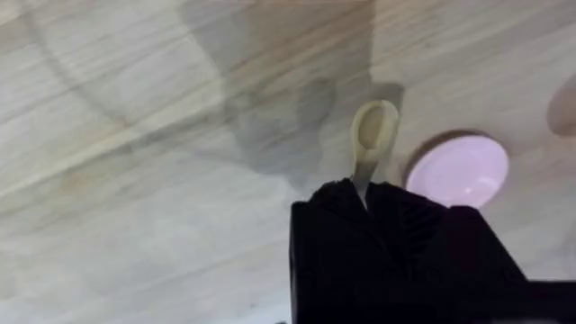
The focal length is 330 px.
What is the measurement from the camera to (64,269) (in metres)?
0.291

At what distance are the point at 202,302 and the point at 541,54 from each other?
1.153 ft

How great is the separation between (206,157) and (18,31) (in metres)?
0.129

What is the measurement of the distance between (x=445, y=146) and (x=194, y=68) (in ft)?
0.599

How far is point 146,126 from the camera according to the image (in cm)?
22.4

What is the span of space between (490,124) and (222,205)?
21.5 cm

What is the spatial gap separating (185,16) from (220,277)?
0.755ft

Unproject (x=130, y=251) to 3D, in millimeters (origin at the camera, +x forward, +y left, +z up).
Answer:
(286, 136, -75)

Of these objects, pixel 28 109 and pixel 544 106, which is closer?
pixel 28 109

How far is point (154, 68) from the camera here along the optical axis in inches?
8.02

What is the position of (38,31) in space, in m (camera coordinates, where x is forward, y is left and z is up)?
(0.187, 0.141, 0.076)

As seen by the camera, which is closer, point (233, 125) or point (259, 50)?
point (259, 50)

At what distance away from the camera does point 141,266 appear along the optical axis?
0.297m

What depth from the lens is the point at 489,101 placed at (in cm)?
23.4

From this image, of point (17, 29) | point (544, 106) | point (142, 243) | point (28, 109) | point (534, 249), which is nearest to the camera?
point (17, 29)

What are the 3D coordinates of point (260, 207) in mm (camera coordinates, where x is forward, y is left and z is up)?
(271, 21, -35)

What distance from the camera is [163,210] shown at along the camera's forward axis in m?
0.265

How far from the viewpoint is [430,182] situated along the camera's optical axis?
0.861 ft

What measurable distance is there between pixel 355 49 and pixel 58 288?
33.0cm

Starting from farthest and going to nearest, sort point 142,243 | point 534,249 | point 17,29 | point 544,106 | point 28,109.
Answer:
1. point 534,249
2. point 142,243
3. point 544,106
4. point 28,109
5. point 17,29

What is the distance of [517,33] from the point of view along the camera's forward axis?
21.0cm

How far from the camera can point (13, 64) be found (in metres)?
0.196

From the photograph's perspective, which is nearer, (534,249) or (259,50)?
(259,50)
